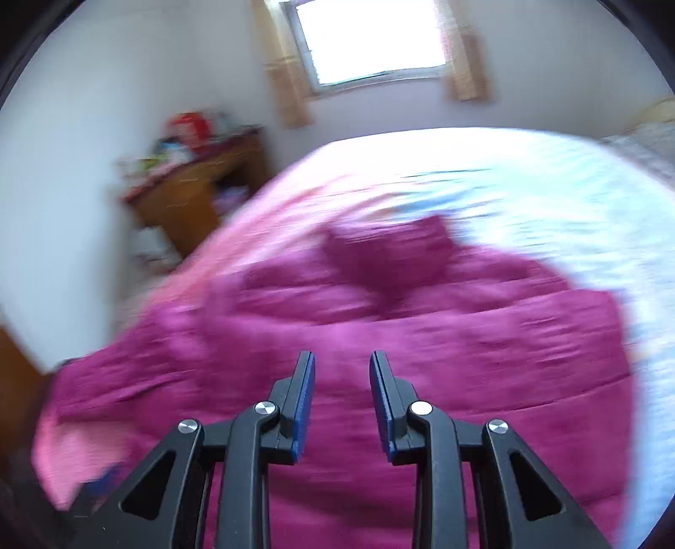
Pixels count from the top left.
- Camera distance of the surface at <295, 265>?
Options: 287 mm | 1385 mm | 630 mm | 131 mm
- 287 mm
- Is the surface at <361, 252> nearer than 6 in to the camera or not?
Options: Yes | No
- No
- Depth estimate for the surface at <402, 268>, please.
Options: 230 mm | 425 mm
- 230 mm
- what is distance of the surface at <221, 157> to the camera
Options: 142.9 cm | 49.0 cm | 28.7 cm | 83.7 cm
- 142.9 cm
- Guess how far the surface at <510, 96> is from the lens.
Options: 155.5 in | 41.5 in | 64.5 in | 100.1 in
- 41.5 in
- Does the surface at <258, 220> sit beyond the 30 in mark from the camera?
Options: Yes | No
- No
